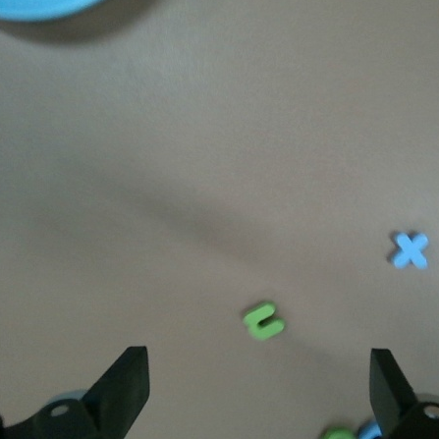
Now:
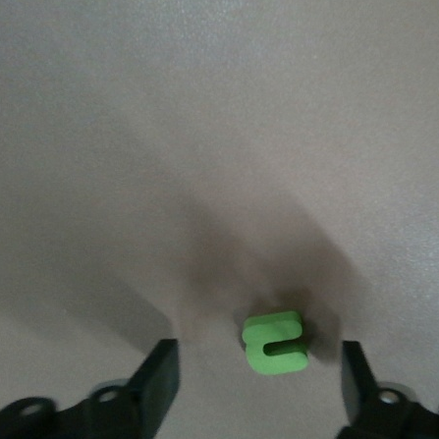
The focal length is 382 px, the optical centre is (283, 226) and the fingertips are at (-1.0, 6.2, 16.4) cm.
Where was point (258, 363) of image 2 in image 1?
[257, 333]
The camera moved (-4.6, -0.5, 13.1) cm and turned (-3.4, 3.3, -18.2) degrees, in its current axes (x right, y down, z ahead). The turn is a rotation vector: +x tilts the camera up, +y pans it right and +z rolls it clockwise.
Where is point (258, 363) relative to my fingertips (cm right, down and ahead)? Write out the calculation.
Same point in image 1: (257, 333)
Lens distortion: small
Corrected for the turn = (257, 333) rotated by (3.4, -3.3, 18.2) degrees = (207, 293)
Disparity in y = 293 − 363 = -70 px
Pixels from centre = 293 − 226 = 67 px
Depth = (focal length × move down − pixels from centre × move ahead) / disparity = (382 × (-0.5) − 67 × 13.1) / (-70) = (-191 − 877.7) / (-70) = -1068.7 / (-70) = 15.3 cm
Right of the camera = (x − centre x) × depth / focal length = (258 − 283) × 15.3 / 382 = -1.0 cm
Down from the camera = (y − centre y) × depth / focal length = (363 − 226) × 15.3 / 382 = 5.5 cm
Offset = (right, down, depth) − fingertips = (-1.0, 5.5, 15.3) − (-1.0, 6.2, 16.4) = (0.0, -0.7, -1.1) cm
Would the fingertips close on that exact spot? yes
